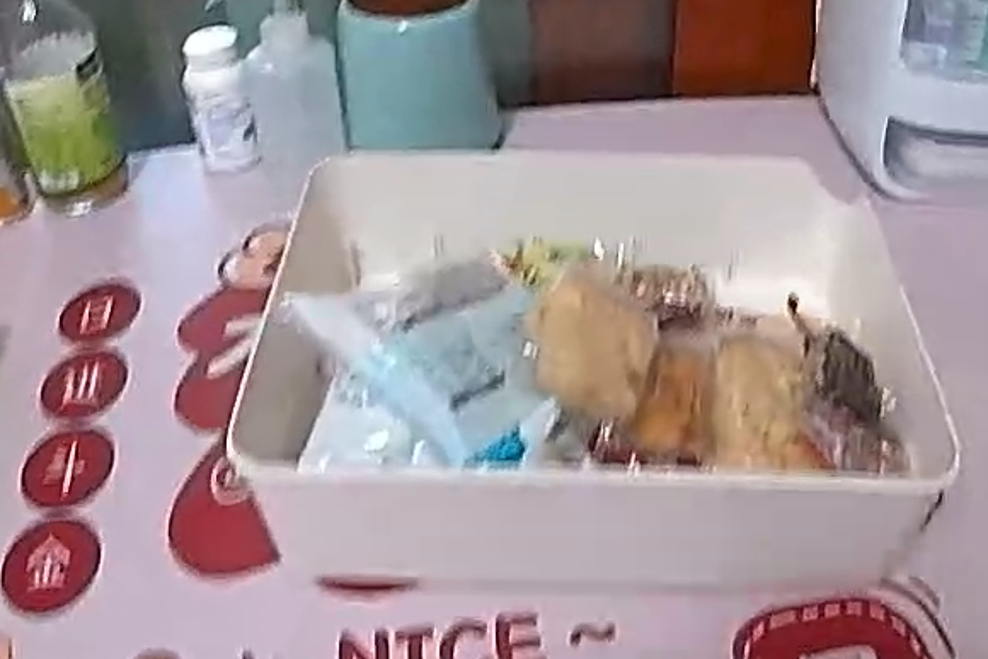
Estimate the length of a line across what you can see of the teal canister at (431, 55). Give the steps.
Real size ~ 10.1 cm
Opposite edges: (337, 68), (484, 49)
Size in the image = sqrt((484 - 337)**2 + (68 - 49)**2) = 148 px
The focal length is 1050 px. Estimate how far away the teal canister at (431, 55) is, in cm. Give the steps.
Depth = focal length * real size / size in the image = 1050 * 10.1 / 148 = 71.7 cm
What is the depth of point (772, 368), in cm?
46.4
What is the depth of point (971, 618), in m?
0.46
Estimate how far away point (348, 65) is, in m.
0.68
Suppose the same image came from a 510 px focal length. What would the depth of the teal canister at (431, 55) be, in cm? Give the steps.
Depth = focal length * real size / size in the image = 510 * 10.1 / 148 = 34.8 cm
